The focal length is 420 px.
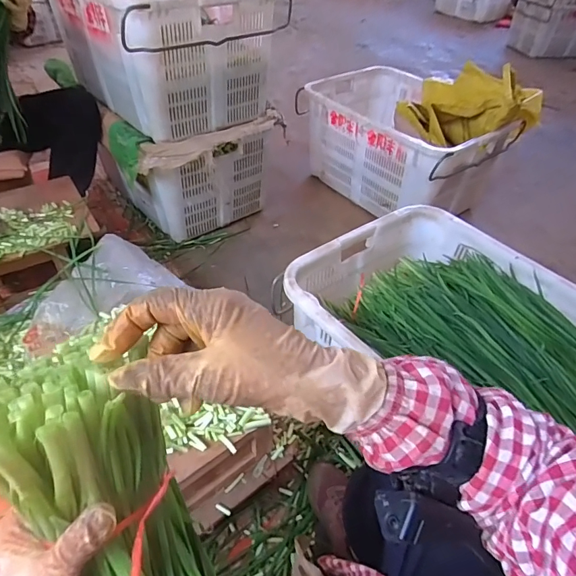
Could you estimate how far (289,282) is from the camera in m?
0.80

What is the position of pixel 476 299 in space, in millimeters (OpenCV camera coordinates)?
(381, 22, 843)

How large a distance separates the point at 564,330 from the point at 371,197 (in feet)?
2.81

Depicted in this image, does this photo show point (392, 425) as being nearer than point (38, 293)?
Yes

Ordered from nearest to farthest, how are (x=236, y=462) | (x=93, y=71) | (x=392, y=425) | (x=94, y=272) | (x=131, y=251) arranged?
(x=392, y=425)
(x=236, y=462)
(x=94, y=272)
(x=131, y=251)
(x=93, y=71)

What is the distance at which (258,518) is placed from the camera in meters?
0.80

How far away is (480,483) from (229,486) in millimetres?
542

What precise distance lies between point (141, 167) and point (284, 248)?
0.49 m

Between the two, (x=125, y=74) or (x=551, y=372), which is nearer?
(x=551, y=372)

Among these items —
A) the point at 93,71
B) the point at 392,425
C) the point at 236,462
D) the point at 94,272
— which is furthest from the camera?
the point at 93,71

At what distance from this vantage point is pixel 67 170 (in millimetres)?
1325

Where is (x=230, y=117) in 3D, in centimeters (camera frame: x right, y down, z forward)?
(-17.2, -50.9, 124.2)

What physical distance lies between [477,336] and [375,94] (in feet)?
4.23

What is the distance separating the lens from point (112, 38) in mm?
1036

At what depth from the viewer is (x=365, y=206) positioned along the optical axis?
62.26 inches

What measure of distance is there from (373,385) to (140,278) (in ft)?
2.64

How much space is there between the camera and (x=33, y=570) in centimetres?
23.9

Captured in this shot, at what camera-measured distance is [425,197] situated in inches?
52.76

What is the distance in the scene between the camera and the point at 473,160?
1331 millimetres

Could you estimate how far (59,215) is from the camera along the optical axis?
42.61 inches

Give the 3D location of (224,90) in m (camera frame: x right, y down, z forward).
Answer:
(-0.178, -0.558, 1.176)

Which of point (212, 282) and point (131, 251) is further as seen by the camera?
point (212, 282)

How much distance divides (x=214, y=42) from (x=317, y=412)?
3.594 feet
